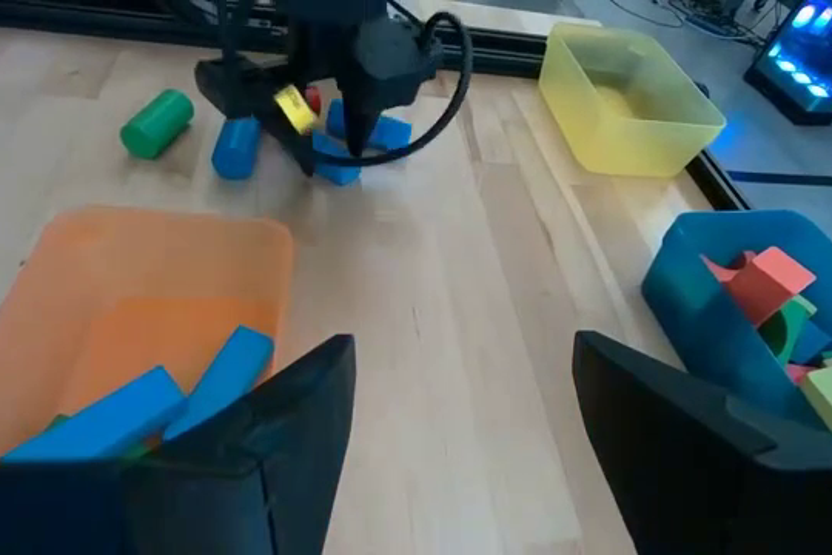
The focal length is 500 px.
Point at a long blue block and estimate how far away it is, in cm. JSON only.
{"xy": [392, 130], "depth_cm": 44.0}
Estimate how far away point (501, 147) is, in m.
0.49
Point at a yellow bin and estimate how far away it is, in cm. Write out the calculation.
Location: (632, 99)
Endpoints: (553, 29), (680, 170)
Apparent size = √((680 - 553)² + (170 - 29)²) = 190 px
Actual size ≈ 20.1 cm
Depth = focal length × actual size / apparent size = 500 × 20.1 / 190 = 52.9 cm
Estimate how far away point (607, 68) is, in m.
0.59
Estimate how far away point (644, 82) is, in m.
0.57
